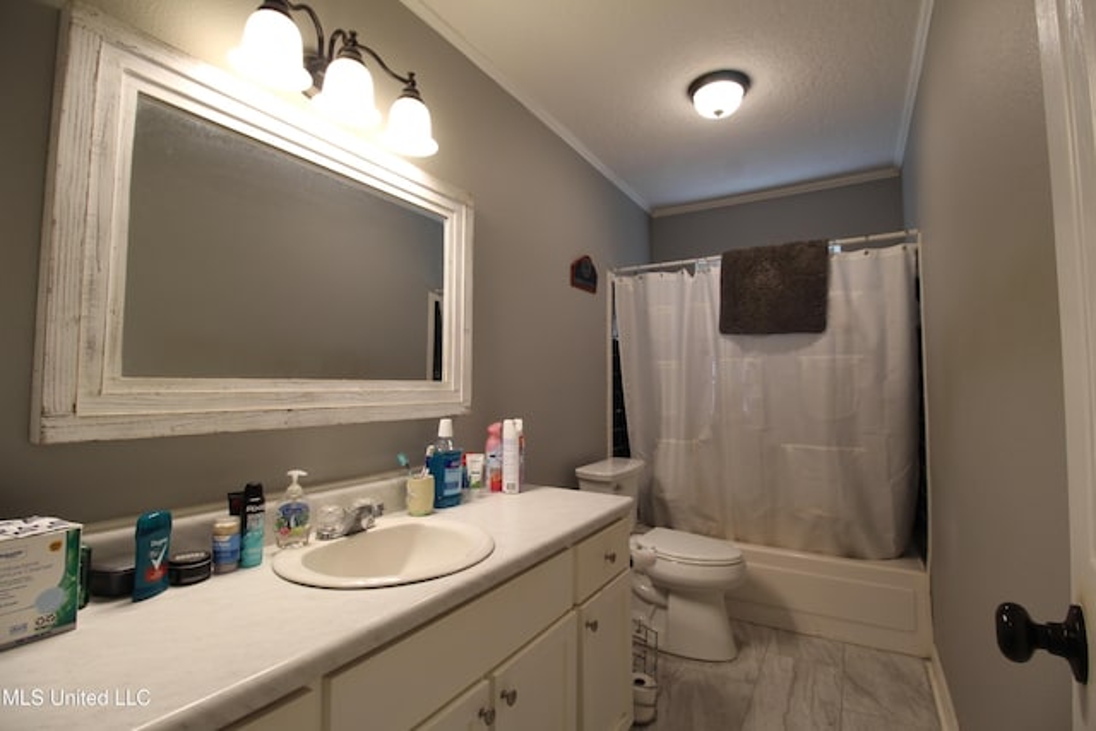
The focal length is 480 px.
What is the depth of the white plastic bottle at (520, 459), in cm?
152.7
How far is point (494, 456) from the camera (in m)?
1.53
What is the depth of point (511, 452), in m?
1.50
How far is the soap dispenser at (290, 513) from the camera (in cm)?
100.8
